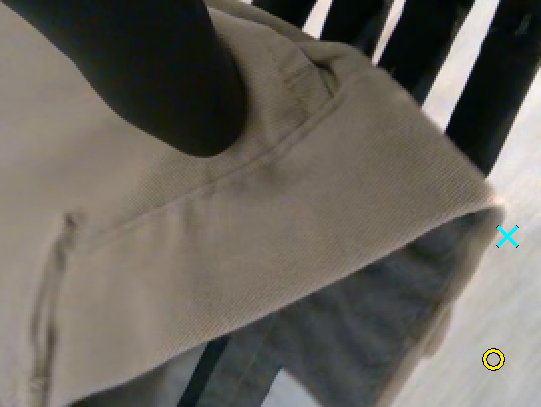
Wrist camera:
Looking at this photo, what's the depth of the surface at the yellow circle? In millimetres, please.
478mm.
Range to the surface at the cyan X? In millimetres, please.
515mm.
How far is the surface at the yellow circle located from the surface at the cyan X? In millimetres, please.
131mm.
